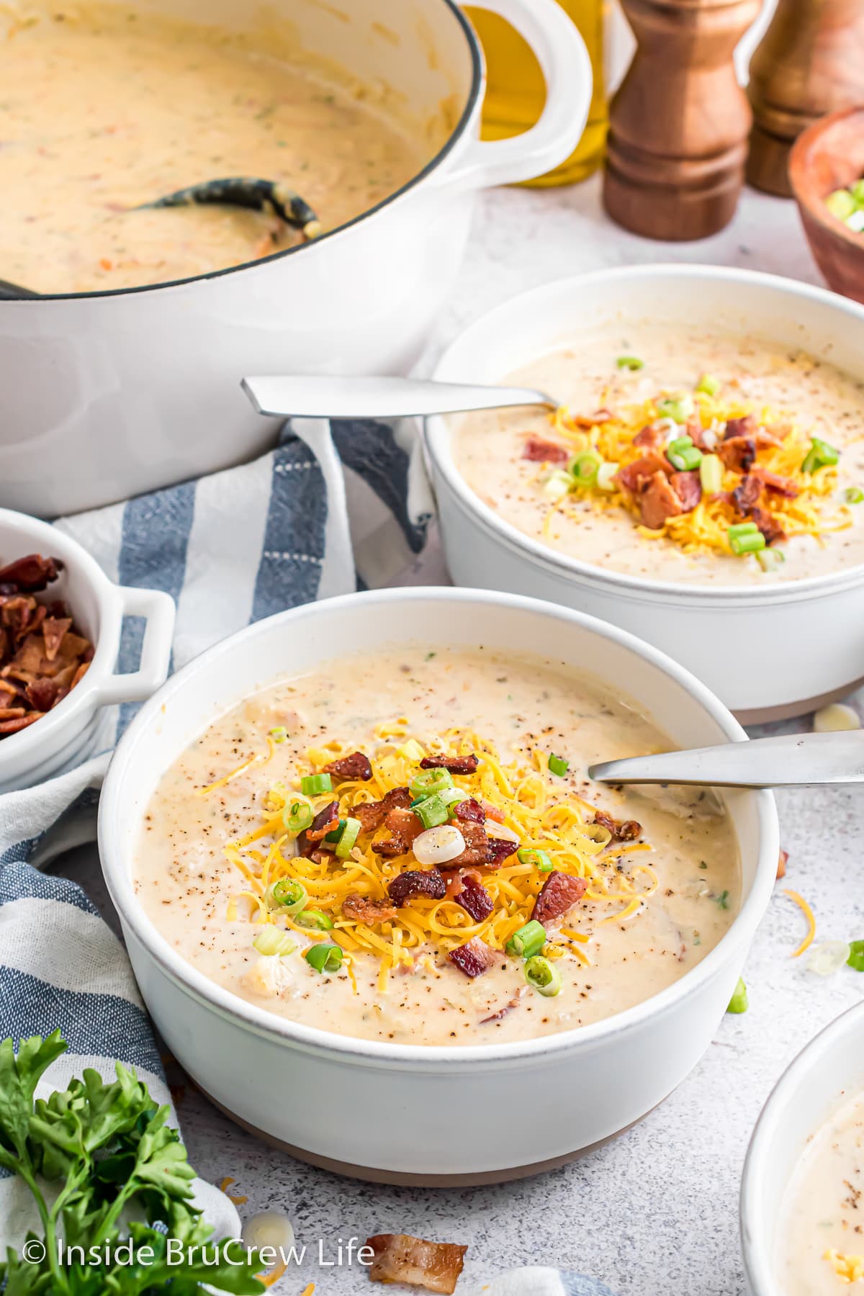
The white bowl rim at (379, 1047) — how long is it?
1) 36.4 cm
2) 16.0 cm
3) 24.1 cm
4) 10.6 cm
2)
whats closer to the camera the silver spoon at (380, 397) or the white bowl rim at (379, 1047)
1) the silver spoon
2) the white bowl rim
2)
